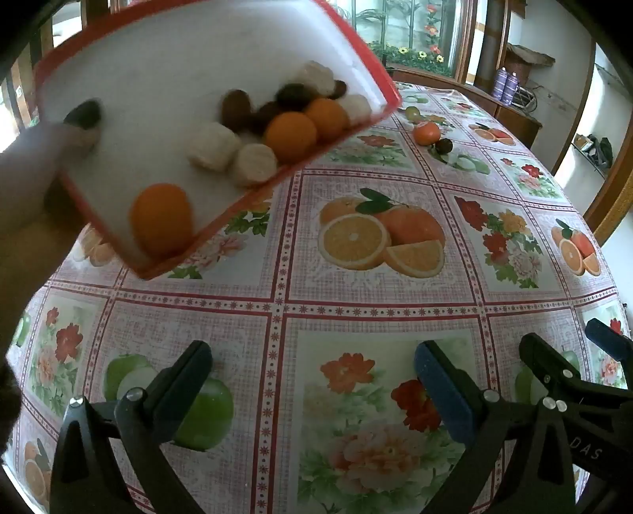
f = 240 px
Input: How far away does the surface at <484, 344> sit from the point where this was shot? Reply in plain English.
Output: Somewhere near 11.1cm.
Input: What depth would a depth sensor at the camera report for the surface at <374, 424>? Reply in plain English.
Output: Around 9.3cm.
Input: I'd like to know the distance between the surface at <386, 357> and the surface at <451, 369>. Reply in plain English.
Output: roughly 3.8cm
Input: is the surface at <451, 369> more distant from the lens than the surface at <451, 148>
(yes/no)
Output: no
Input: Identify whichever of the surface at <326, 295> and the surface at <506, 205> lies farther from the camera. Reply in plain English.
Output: Farther: the surface at <506, 205>
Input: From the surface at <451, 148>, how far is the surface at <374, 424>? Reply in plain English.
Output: Around 27.7cm.
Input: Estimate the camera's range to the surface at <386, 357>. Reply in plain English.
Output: Its depth is about 11.1cm.
